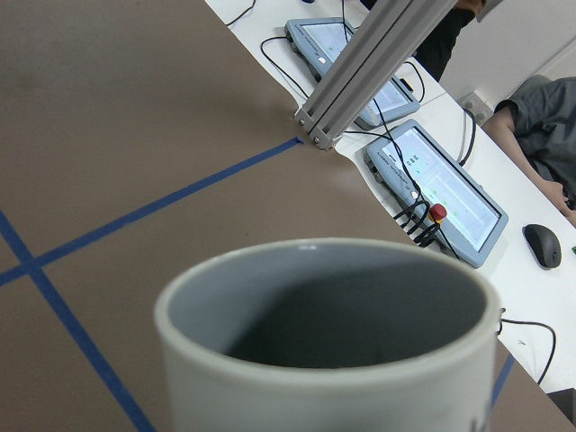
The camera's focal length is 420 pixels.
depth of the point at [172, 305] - 4.5 inches
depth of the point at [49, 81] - 17.1 inches
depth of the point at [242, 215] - 18.1 inches
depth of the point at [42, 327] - 12.4 inches
